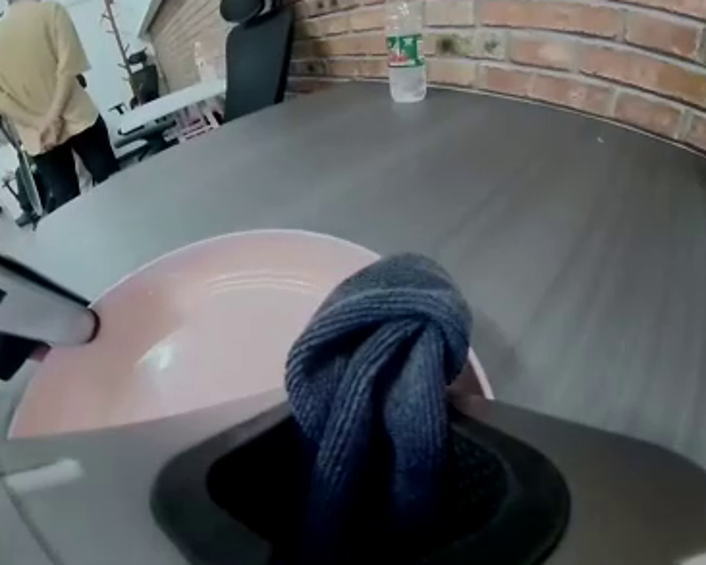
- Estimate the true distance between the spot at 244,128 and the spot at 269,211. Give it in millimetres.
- 335 mm
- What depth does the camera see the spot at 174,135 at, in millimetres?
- 1022 mm
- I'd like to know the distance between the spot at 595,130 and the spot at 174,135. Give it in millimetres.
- 1371 mm
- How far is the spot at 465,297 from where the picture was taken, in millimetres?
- 172 mm
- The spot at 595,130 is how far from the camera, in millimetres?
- 301 mm
